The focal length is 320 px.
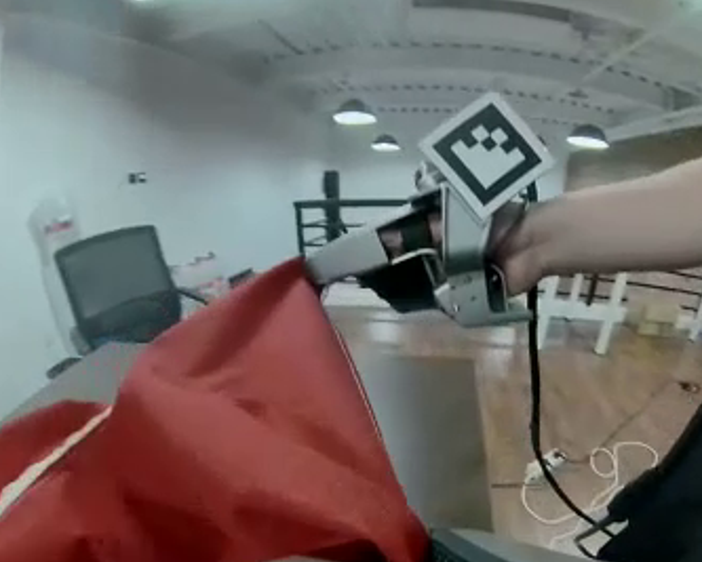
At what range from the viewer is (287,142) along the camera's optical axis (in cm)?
561.5

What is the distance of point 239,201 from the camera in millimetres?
4473

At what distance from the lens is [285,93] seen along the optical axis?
5318 mm

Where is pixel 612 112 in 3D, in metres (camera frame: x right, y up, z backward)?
(4.437, 3.445, -4.547)

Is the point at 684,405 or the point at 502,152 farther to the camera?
the point at 684,405

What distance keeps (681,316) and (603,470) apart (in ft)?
7.88

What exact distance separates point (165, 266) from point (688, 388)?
3264 millimetres

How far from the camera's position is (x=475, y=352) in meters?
2.11

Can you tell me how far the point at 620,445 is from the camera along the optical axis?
3.459ft

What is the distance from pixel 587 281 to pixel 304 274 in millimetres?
3261

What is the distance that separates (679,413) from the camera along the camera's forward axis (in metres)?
1.14

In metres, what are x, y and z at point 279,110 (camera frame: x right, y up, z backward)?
(-1.207, 2.772, -5.209)

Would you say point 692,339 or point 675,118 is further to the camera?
point 675,118

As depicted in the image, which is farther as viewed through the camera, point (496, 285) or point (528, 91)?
point (528, 91)

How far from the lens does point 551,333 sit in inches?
89.95

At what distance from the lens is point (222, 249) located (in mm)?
4163

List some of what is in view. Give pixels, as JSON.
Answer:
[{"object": "red cloth", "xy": [232, 443]}]

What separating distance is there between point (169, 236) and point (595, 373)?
4.00m
